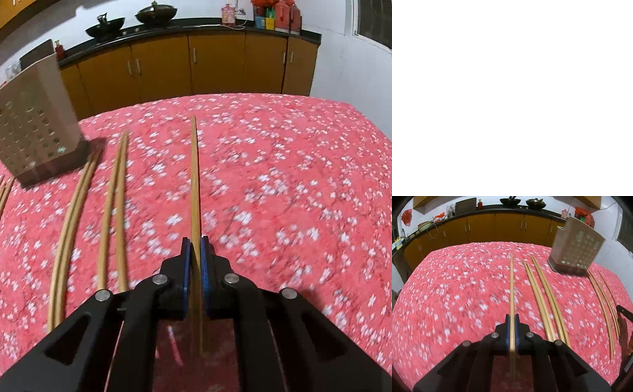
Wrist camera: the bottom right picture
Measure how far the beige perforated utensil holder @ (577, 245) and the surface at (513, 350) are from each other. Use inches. 9.1 inches
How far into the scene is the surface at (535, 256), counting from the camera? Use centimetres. 24.6 centimetres
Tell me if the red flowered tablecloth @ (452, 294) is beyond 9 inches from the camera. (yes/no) no
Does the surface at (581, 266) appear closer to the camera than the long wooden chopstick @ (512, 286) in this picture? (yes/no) no
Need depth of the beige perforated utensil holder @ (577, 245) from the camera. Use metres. 0.146 metres
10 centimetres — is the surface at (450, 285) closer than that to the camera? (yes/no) no
